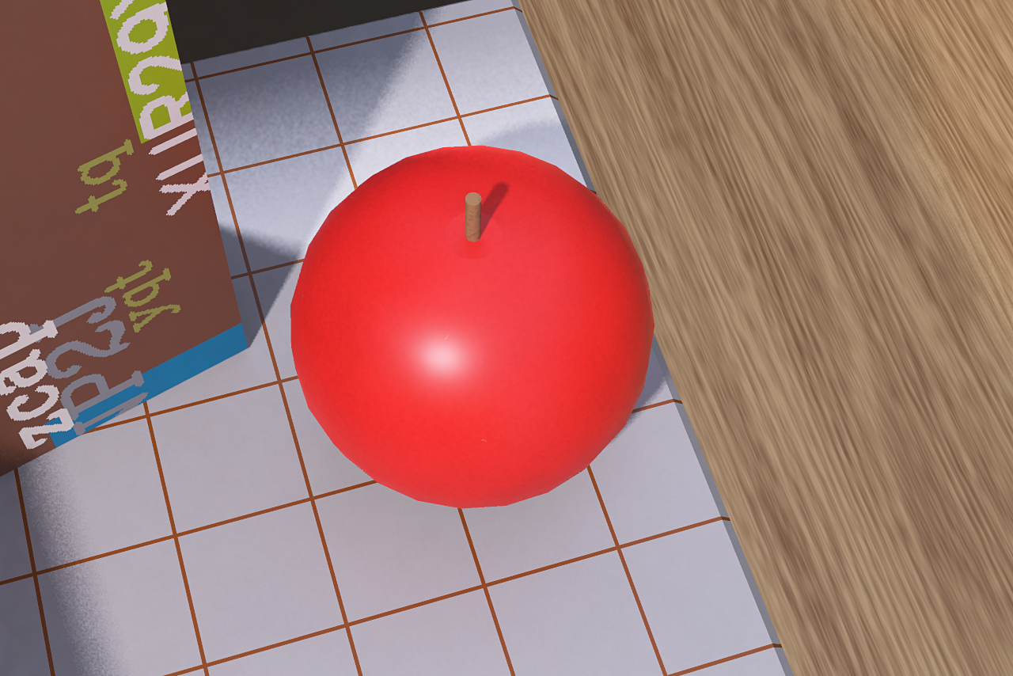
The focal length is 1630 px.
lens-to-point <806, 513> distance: 49.2 inches.
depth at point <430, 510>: 11.7 inches.
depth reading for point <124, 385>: 11.7 inches.
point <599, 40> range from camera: 58.0 inches.
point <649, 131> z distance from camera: 56.1 inches.
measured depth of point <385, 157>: 13.3 inches.
